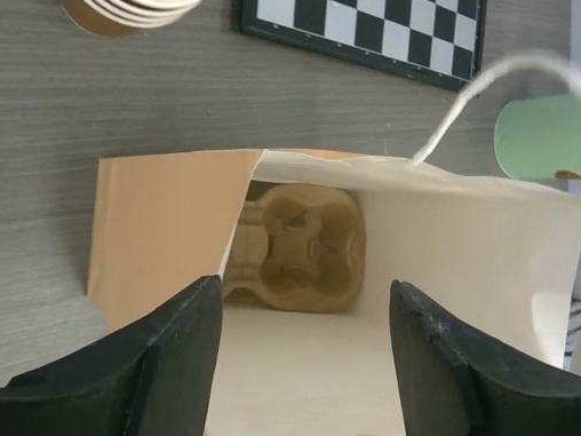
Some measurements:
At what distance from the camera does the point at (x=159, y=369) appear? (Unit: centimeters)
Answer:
8.8 centimeters or so.
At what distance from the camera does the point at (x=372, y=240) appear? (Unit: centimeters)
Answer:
43.7 centimeters or so.
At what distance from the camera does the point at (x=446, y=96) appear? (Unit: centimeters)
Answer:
59.0 centimeters or so.
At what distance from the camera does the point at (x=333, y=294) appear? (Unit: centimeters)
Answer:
43.3 centimeters or so.
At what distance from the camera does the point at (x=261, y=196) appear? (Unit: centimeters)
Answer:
41.7 centimeters or so.
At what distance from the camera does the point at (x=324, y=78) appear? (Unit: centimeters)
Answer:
49.7 centimeters or so.
